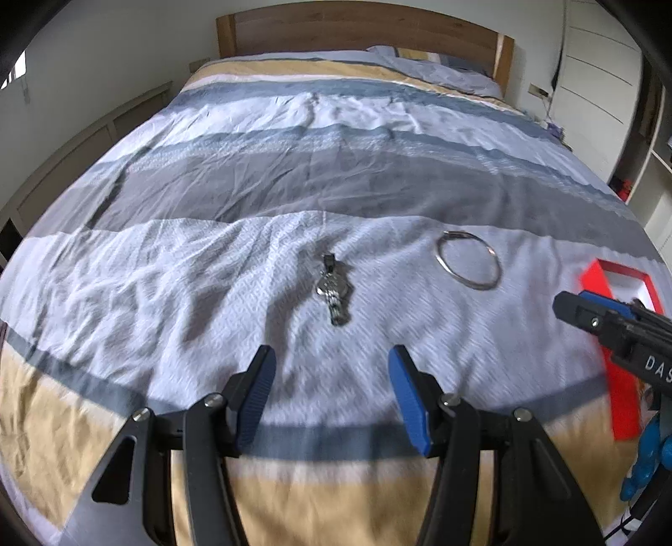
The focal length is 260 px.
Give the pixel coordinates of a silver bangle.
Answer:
(468, 259)

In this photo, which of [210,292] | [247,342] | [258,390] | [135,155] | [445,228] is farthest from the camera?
[135,155]

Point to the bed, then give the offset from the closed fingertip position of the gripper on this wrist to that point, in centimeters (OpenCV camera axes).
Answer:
(293, 177), offset (-4.5, -15.9, 15.4)

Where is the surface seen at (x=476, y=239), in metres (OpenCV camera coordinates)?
(0.145, -0.043, 0.228)

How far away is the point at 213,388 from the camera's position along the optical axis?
0.14 m

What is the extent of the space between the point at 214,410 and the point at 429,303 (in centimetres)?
16.0

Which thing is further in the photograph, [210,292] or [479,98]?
[479,98]

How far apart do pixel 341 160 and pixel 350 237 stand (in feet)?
0.49

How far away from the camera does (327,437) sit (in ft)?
0.42

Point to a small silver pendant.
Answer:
(334, 289)

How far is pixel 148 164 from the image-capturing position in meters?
0.34

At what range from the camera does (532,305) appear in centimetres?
18.2

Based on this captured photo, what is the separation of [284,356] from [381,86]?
3.108 ft

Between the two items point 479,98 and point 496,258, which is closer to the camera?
point 496,258

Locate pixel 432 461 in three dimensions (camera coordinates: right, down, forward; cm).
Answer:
(5.9, 10.5, 11.7)

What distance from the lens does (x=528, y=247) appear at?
22.7 centimetres

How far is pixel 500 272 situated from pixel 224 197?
11.63 inches

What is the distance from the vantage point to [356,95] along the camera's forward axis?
0.59m

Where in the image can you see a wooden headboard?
(357,30)

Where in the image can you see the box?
[621,403]

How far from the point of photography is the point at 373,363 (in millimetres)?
156

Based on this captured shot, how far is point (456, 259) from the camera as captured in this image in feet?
0.69
